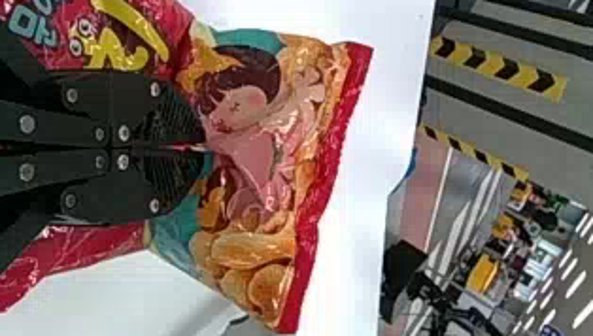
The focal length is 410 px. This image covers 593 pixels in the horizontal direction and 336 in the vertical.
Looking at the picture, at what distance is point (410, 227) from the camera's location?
162.35 inches

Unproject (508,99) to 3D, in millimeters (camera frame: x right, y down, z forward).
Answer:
(1202, -389, 2197)

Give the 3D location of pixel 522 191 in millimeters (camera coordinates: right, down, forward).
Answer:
(5898, 625, 10231)

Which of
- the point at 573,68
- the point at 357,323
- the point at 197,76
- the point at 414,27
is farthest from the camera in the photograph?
the point at 573,68

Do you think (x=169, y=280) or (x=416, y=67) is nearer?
(x=169, y=280)

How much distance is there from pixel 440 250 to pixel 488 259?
3.42 metres

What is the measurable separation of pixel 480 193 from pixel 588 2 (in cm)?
412.6

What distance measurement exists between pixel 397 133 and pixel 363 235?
0.30 m

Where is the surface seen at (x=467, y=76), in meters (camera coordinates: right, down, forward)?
(1.008, -0.540, 2.308)

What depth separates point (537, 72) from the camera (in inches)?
80.15

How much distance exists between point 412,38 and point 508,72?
192.4 cm

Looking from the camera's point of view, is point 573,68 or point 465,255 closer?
point 573,68

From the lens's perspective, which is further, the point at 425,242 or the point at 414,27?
the point at 425,242

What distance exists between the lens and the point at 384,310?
362.5cm

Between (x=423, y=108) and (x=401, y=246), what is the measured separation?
4.986 ft

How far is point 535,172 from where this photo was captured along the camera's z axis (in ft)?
7.67

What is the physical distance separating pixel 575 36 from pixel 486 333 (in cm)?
233.5

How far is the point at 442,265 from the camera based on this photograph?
22.578 ft

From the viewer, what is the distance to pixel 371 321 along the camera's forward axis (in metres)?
1.26

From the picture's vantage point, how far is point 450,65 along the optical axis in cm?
235.6

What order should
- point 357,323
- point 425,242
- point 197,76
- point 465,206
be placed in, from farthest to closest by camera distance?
1. point 465,206
2. point 425,242
3. point 357,323
4. point 197,76

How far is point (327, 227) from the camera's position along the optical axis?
23.35 inches

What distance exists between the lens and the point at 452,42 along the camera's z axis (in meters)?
2.30
